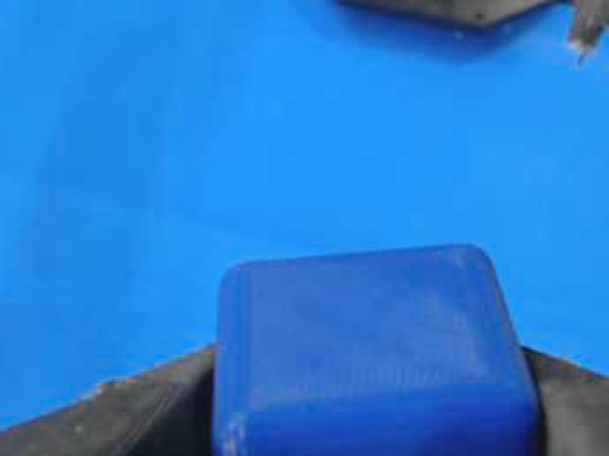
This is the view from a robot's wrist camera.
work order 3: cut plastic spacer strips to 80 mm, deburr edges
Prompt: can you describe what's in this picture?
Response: a dark blue block-like piece with rounded corners sits at the bottom, with dark grey parts on either side of it. behind it is a bright blue surface that's mostly empty. a dark, angular object is partly visible at the top edge, with a worn greyish piece in the top right corner.

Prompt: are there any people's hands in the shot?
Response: no, none visible

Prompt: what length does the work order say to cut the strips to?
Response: 80 mm

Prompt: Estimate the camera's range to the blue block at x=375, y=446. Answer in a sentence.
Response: Its depth is about 0.113 metres.

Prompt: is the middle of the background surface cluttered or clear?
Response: clear

